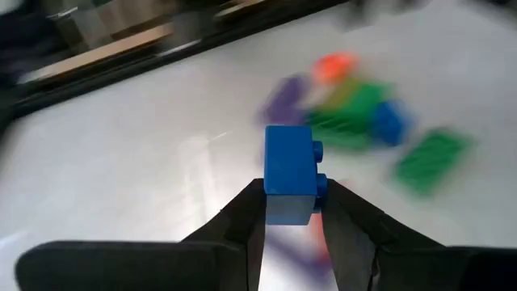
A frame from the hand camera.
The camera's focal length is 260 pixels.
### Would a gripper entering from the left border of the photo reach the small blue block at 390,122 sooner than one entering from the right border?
No.

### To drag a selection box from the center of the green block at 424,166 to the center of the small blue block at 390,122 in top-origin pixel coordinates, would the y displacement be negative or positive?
Negative.

